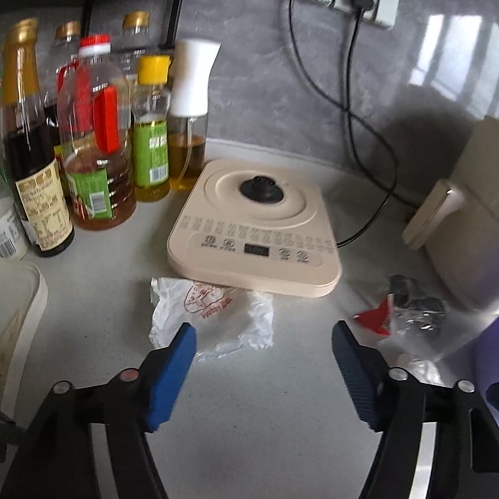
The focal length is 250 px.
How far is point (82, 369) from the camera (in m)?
0.147
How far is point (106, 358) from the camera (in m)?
0.160
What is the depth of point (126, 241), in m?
0.247
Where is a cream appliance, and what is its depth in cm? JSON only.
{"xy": [252, 225], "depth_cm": 25.9}
